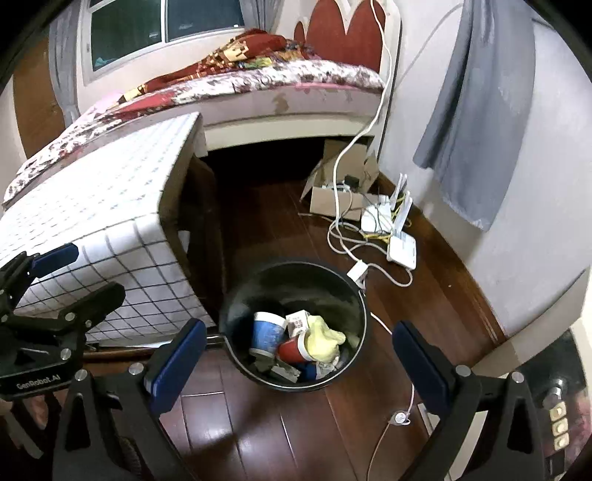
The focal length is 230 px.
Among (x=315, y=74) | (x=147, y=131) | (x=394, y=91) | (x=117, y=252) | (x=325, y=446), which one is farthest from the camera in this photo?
(x=394, y=91)

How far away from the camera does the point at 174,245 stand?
25.0 cm

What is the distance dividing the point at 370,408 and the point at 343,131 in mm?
947

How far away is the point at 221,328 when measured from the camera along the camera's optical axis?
0.327m

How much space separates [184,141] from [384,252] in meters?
0.679

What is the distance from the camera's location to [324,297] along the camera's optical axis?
1.558ft

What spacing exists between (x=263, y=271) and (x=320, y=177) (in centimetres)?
68.8

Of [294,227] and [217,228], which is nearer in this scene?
[217,228]

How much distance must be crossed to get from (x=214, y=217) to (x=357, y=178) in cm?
62.8

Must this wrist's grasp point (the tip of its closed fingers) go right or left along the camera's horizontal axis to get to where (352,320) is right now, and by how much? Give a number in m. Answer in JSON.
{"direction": "right", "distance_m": 0.101}

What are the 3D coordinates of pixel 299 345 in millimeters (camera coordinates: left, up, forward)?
(-3, -169, 405)

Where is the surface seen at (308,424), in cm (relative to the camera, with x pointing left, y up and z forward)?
(-2.3, -38.6, 41.4)

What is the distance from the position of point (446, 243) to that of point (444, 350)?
0.376m

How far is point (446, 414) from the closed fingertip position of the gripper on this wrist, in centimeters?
9.5

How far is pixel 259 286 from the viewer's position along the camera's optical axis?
1.388 feet

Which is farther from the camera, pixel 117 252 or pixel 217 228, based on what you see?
pixel 217 228

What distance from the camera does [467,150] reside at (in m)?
0.358

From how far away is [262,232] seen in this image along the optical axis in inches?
32.12

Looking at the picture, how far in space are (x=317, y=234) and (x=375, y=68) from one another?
75.9 centimetres

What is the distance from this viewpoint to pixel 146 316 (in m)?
0.326

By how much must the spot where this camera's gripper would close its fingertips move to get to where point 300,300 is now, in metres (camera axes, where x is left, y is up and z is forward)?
(-0.004, -0.067, 0.380)

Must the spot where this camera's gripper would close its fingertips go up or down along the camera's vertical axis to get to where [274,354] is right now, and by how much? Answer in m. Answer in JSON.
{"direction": "down", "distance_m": 0.158}

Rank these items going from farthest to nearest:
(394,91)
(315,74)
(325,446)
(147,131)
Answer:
(394,91)
(315,74)
(147,131)
(325,446)

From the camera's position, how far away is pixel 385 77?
65.5 centimetres

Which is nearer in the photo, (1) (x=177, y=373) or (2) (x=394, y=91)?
(1) (x=177, y=373)

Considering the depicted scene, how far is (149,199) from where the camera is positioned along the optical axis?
0.220m

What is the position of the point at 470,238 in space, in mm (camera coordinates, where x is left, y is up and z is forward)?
(-561, 55, 585)
